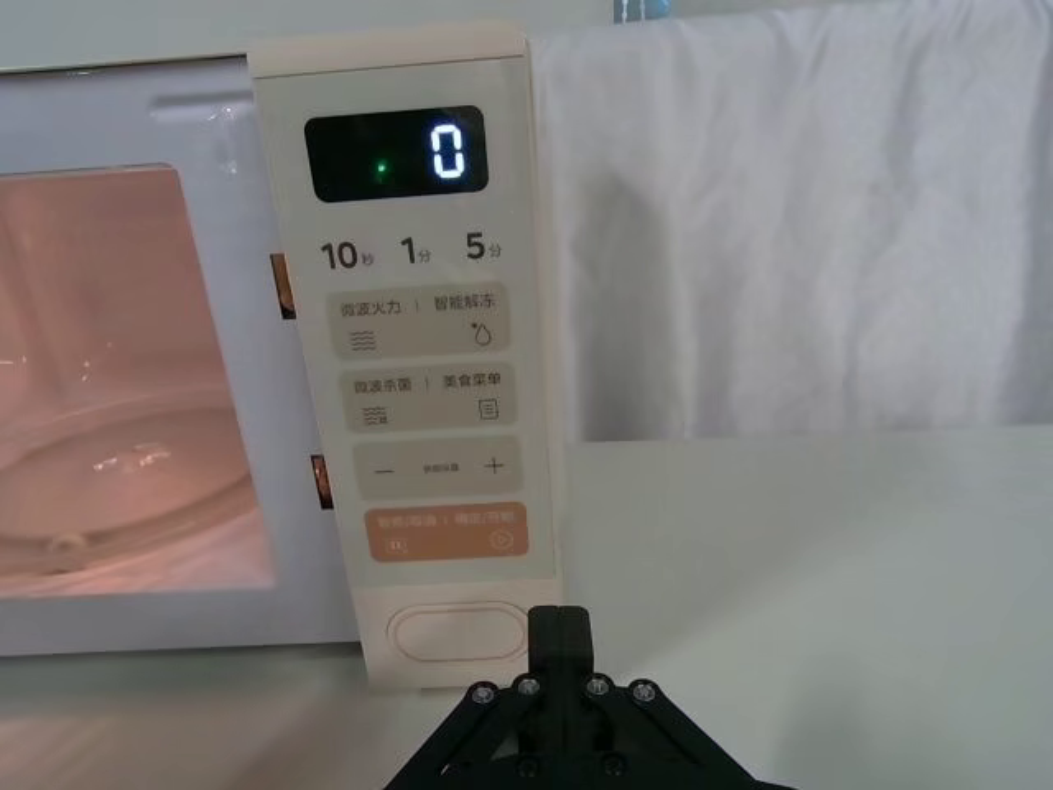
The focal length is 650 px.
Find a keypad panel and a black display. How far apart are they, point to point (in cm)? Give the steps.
Keypad panel: at (420, 364), depth: about 21.3 cm
Black display: at (397, 157), depth: about 19.0 cm
Difference across the image: about 6.0 cm
Depth difference = 21.3 - 19.0 = 2.3 cm
Straight-line distance = sqrt(difference across the image^2 + depth difference^2) = sqrt(6.0^2 + 2.3^2) = 6.4 cm
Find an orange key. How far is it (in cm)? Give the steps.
Position in the image: (446, 534)
Opposite edges: (368, 537), (527, 528)
Apparent size = sqrt((527 - 368)^2 + (537 - 528)^2) = 159 px
True size: about 5.8 cm
Distance = focal length * true size / apparent size = 650 * 5.8 / 159 = 23.7 cm
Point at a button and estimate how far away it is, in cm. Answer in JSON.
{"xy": [456, 632], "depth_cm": 25.3}
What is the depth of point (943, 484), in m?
0.42
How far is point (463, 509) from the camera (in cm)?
23.3
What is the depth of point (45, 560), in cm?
30.9
